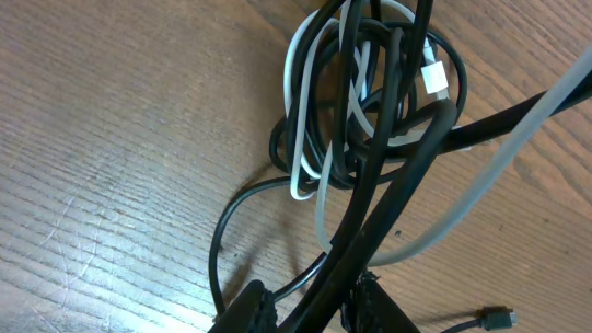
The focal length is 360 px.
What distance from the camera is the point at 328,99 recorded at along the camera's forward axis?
20.3 centimetres

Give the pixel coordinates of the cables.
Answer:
(364, 98)

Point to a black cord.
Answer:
(398, 185)

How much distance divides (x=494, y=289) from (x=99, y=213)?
261mm

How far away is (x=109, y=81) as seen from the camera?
189mm

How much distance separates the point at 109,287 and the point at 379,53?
0.645 feet

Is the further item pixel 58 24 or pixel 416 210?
pixel 416 210

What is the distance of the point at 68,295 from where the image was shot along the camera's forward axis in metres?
0.195

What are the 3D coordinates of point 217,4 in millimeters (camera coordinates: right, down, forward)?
(-42, -87, 194)

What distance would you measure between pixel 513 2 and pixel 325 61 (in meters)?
0.141

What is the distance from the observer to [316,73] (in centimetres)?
19.0

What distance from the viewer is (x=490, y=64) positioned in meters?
0.228

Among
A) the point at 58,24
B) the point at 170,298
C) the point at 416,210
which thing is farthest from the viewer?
the point at 416,210

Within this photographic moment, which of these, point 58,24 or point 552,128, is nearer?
point 58,24

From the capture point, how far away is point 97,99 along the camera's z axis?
0.188m

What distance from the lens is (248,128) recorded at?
204 millimetres

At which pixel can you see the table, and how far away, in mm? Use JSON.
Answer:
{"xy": [91, 141], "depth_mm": 190}

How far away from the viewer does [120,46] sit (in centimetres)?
18.8

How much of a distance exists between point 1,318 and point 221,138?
0.487ft

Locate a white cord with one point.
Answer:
[302, 115]

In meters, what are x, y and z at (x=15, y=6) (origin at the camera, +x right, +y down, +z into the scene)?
(-0.135, -0.077, 0.178)
